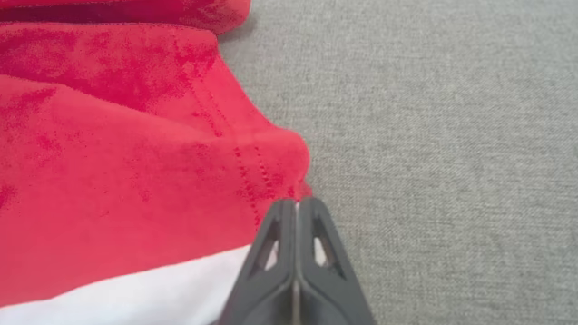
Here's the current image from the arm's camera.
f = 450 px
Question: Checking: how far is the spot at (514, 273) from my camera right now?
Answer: approx. 12.9 centimetres

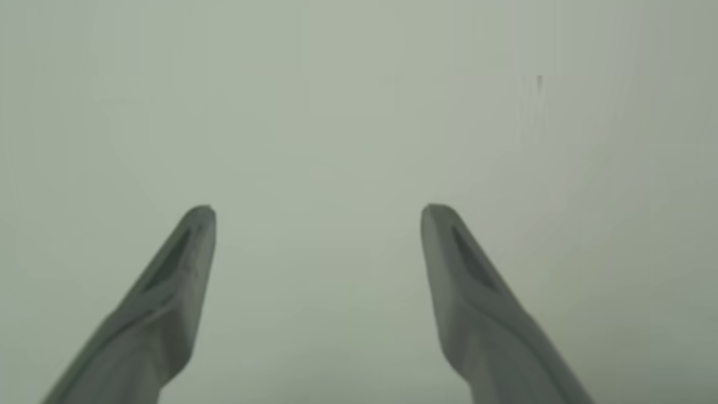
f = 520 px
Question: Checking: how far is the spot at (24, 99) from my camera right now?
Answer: approx. 44.5 centimetres

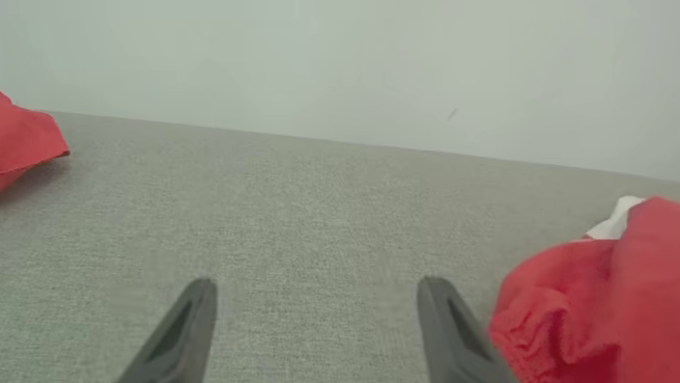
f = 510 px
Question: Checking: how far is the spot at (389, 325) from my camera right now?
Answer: approx. 24.7 centimetres

